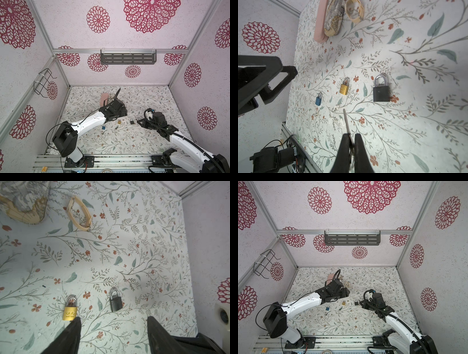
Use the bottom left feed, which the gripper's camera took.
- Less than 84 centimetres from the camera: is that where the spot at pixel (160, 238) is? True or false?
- true
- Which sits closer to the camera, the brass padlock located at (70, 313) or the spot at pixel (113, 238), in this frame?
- the brass padlock located at (70, 313)
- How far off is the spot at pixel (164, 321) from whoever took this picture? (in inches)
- 14.3 inches
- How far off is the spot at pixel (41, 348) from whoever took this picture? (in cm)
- 17.7 centimetres
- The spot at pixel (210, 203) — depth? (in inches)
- 18.8 inches
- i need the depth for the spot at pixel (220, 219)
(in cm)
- 45.1 centimetres
